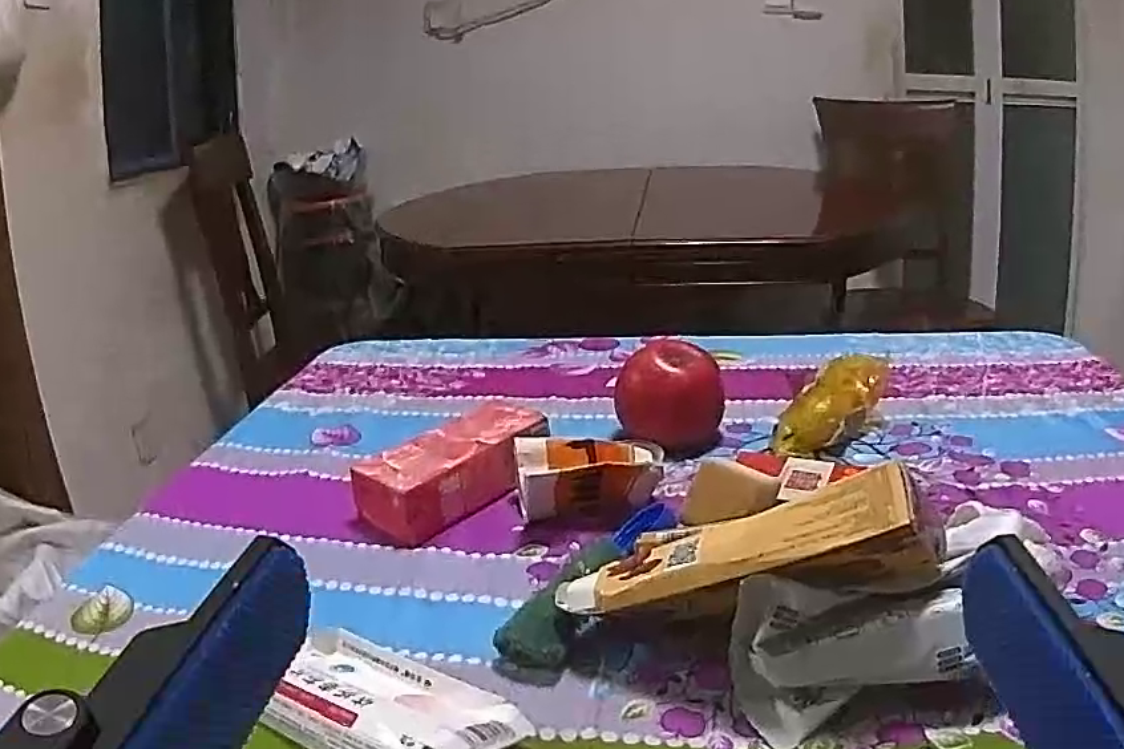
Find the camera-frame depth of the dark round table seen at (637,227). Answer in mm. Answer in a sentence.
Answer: The dark round table seen at (637,227) is at a depth of 1404 mm.
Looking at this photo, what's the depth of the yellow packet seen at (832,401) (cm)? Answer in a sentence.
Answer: Looking through the camera, the yellow packet seen at (832,401) is about 56.2 cm away.
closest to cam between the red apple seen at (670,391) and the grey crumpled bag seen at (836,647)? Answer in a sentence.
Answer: Out of the red apple seen at (670,391) and the grey crumpled bag seen at (836,647), closest to the camera is the grey crumpled bag.
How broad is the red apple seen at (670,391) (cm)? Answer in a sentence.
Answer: For the red apple seen at (670,391), the width is 7.9 cm.
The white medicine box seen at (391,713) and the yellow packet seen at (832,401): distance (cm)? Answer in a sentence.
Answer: From the white medicine box seen at (391,713) to the yellow packet seen at (832,401) it is 37.3 cm.
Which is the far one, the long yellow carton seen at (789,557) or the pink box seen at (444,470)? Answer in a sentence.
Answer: As for the long yellow carton seen at (789,557) and the pink box seen at (444,470), the farther away is the pink box.
